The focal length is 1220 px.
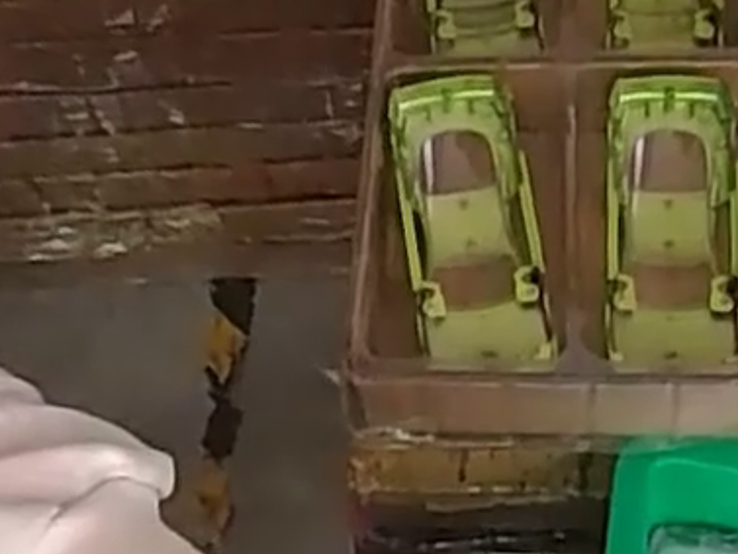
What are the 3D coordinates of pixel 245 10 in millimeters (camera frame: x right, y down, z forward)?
(-95, -206, 940)

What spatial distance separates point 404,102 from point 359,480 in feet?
0.518

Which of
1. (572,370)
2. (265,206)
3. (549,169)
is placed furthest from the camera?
(265,206)

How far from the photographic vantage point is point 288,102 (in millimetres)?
1020

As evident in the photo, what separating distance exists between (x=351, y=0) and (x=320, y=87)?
0.322ft

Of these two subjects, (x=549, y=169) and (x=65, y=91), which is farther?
(x=65, y=91)

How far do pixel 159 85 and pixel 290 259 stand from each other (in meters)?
0.224

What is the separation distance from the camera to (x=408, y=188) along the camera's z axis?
505 millimetres

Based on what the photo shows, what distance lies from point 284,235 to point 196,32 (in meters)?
0.241

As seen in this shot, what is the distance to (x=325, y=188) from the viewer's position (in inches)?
43.17

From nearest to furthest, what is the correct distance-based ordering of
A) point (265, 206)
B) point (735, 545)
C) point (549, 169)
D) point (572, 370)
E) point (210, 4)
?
point (572, 370) < point (735, 545) < point (549, 169) < point (210, 4) < point (265, 206)

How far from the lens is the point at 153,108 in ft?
3.393

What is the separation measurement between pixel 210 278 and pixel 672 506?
0.740m

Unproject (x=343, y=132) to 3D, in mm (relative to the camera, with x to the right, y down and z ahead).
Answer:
(-22, -124, 1042)

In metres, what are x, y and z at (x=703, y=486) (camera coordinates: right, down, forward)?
(0.129, 0.081, 0.467)

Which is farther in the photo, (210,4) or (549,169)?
(210,4)

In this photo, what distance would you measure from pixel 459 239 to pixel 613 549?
0.140 m

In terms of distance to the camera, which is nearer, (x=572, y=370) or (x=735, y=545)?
(x=572, y=370)

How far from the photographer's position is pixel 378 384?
1.450 ft

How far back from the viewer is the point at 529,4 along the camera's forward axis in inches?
22.20

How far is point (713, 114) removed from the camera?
0.506 meters

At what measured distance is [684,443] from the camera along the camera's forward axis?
0.458 metres

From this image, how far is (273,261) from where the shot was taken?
1.158 metres
